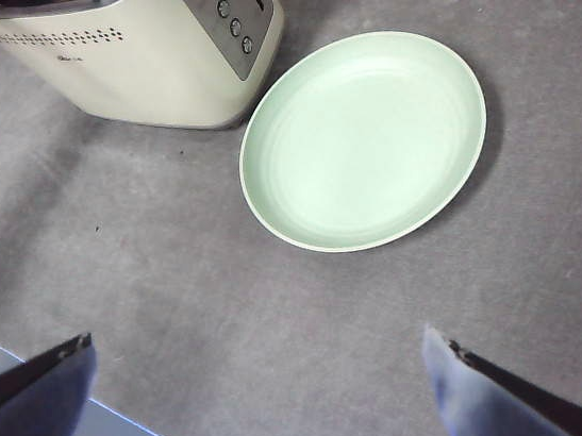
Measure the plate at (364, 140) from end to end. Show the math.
True span ≈ 19.8 cm
Edge pixels: (258, 219), (466, 64)
Apparent span = √((466 − 258)² + (219 − 64)²) = 259 px
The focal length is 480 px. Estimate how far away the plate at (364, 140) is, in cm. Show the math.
Depth = focal length × true span ÷ apparent span = 480 × 19.8 ÷ 259 = 36.7 cm
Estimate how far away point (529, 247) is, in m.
0.325
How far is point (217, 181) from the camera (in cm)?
46.2
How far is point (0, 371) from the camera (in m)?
0.504
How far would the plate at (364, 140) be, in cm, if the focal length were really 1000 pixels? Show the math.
Depth = focal length × true span ÷ apparent span = 1000 × 19.8 ÷ 259 = 76.4 cm
